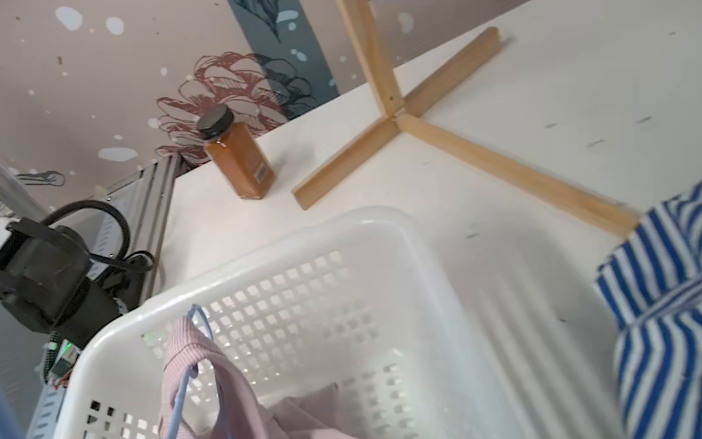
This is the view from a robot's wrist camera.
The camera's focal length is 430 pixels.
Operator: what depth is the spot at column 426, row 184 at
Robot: Roughly 44 centimeters from the viewpoint.
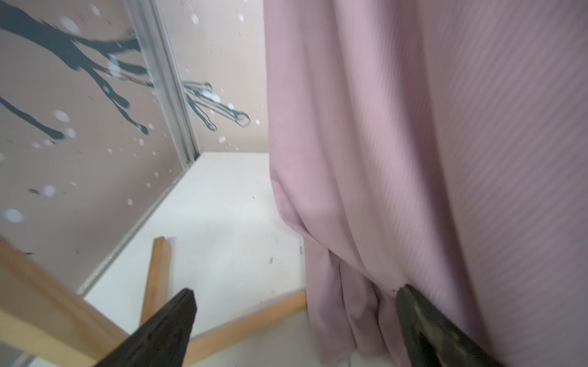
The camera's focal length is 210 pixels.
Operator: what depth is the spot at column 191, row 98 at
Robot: Roughly 47 centimeters from the viewpoint.
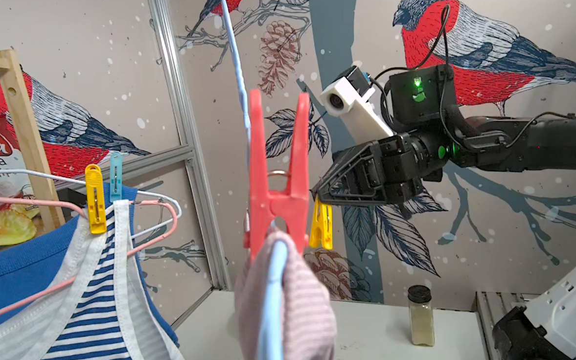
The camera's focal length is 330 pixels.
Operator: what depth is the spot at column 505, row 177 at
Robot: Roughly 72 centimeters from the viewpoint.
